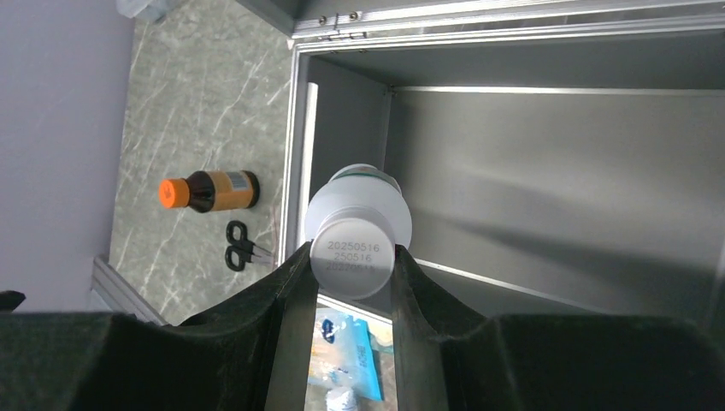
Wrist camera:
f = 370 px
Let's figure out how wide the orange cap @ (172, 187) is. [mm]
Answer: 32 mm
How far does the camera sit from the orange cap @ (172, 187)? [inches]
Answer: 13.9 in
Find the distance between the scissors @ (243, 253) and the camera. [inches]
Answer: 17.6 in
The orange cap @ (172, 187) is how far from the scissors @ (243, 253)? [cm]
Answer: 12.6 cm
